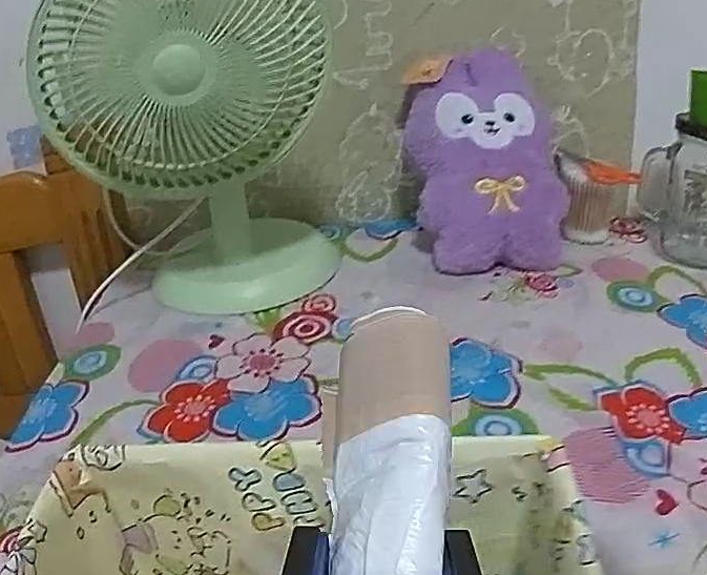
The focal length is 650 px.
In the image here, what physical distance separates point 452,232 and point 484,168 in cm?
6.3

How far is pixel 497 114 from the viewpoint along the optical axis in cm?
56.4

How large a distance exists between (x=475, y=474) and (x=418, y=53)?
1.636ft

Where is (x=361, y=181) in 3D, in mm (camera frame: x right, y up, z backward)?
(9, 113, -679)

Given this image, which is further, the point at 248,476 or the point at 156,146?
the point at 156,146

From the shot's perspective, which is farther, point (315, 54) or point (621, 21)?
point (621, 21)

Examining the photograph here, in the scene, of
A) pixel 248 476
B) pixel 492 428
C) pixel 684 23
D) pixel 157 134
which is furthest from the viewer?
pixel 684 23

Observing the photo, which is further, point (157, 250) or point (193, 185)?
point (157, 250)

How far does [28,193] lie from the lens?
63.1 centimetres

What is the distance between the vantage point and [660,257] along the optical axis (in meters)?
0.59

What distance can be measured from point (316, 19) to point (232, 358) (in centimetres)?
25.2

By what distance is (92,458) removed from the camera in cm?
23.2

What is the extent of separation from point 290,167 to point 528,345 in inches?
13.09

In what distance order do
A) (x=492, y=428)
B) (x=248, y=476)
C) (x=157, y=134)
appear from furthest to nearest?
(x=157, y=134) > (x=492, y=428) > (x=248, y=476)

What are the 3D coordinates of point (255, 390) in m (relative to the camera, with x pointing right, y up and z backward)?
(-0.066, -0.069, -0.431)

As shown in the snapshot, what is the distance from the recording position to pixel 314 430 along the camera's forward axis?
1.280 ft

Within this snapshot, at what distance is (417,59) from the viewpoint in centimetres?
62.4

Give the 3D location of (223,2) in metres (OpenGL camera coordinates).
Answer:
(-0.086, 0.190, -0.394)

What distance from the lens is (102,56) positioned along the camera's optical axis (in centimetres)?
39.5

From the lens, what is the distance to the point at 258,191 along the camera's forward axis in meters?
0.68

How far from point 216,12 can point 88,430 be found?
0.953ft

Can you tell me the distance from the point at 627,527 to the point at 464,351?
0.613ft

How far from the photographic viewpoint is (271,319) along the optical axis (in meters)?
0.52
